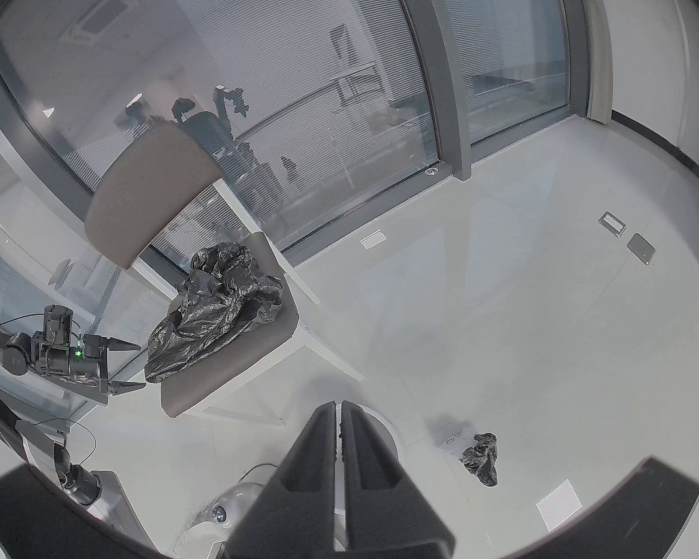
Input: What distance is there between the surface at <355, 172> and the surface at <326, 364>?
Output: roughly 847 mm
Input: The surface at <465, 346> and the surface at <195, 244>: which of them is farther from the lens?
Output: The surface at <195, 244>, I'd say.
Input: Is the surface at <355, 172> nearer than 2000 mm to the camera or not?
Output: Yes.
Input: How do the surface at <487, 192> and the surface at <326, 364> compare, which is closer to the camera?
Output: The surface at <326, 364>, it seems.
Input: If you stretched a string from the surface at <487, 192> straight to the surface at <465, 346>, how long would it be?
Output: Just about 758 mm.
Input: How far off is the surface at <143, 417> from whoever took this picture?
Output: It's 875 mm away.
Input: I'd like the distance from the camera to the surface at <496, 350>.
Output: Depth: 597 mm.
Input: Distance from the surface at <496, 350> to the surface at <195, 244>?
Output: My estimate is 1255 mm.
